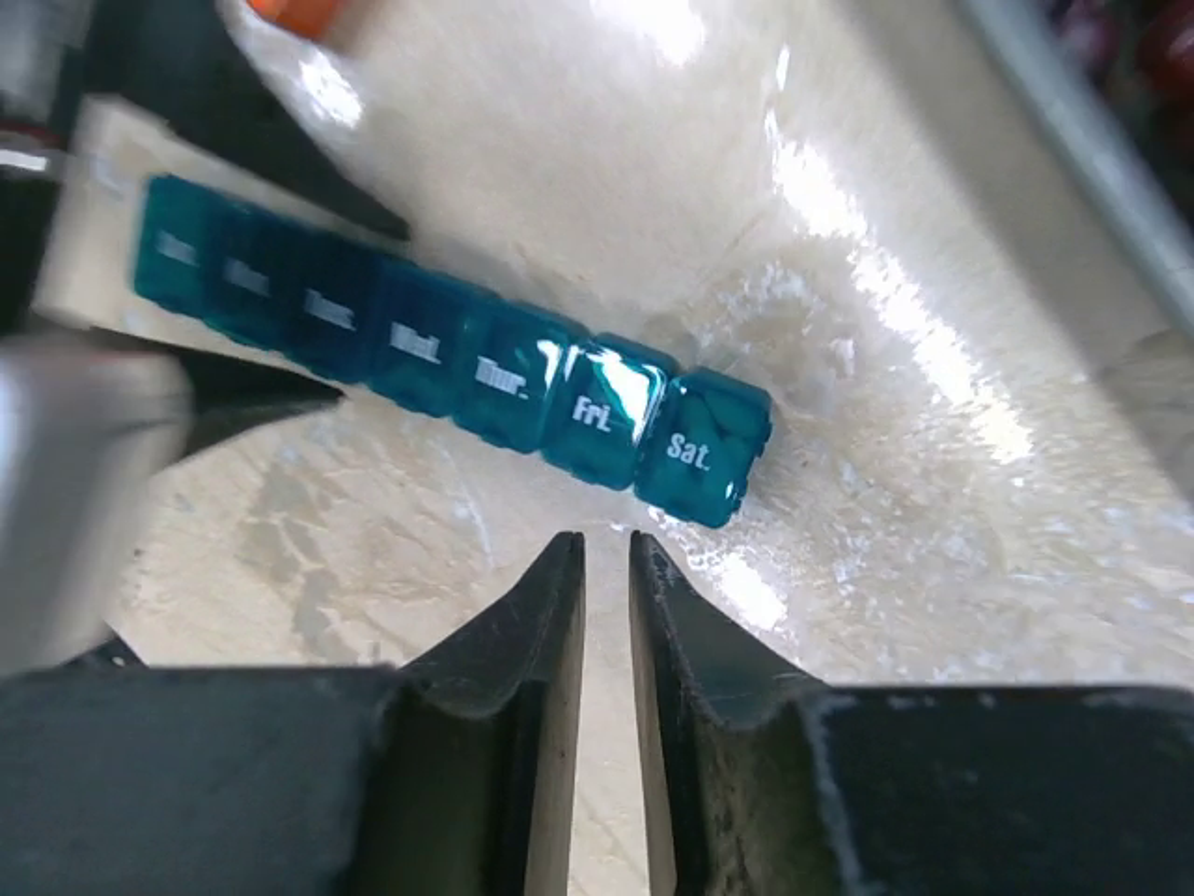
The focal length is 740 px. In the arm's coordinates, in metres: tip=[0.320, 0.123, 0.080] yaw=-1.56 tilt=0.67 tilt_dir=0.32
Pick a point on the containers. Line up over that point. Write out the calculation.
Containers: at (467, 364)
Going straight down, the gripper lands at: (656, 474)
Gap right in the picture ≈ -0.056 m
Gap up in the picture ≈ 0.029 m
Picture right, in the arm's axes = (cos(yaw), sin(yaw)) = (cos(-1.56), sin(-1.56)) = (0.011, -1.000)
Picture up, in the arm's axes = (-sin(yaw), cos(yaw)) = (1.000, 0.011)
Move = gap right × picture right + gap up × picture up = -0.056 × (0.011, -1.000) + 0.029 × (1.000, 0.011) = (0.028, 0.056) m
Target = tip + move = (0.320, 0.123) + (0.028, 0.056) = (0.348, 0.179) m
Distance to move = √(0.028² + 0.056²) = 0.063 m
Lined up before the move (within 0.02 m)? 0.063 ≥ 0.02, so no
